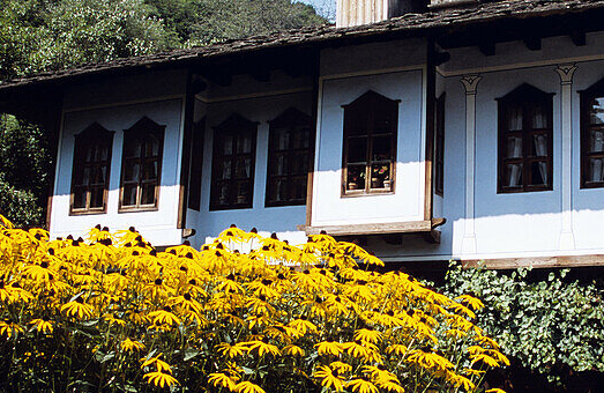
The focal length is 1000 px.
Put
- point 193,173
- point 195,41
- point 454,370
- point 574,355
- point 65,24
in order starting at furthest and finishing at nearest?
point 195,41
point 65,24
point 193,173
point 574,355
point 454,370

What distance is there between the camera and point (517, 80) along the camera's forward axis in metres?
12.6

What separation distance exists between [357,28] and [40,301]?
7838 mm

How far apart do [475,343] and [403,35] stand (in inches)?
175

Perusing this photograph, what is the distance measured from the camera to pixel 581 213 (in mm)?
11685

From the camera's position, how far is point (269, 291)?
642 cm

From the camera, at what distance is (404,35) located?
12.6 m

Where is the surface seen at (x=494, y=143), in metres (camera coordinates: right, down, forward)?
(2.44, -0.67, 12.52)

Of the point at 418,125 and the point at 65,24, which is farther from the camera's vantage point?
the point at 65,24

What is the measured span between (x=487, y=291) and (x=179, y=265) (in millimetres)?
6060

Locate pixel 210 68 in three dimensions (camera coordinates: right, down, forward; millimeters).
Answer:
(-1284, -1816, 14417)

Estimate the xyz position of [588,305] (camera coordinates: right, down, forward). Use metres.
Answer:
(3.24, 1.24, 11.11)

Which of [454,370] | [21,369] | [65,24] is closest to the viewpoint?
[21,369]

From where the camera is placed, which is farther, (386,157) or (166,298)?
(386,157)

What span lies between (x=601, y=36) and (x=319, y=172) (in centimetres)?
399

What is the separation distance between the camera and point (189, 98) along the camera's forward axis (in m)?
14.6

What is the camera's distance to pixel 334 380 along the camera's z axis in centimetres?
562

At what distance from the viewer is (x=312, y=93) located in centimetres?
1383

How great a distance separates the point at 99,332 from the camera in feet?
19.4

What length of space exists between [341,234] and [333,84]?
6.77 ft

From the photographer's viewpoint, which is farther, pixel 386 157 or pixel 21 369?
pixel 386 157

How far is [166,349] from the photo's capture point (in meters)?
5.99

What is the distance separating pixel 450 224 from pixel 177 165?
4.23 m
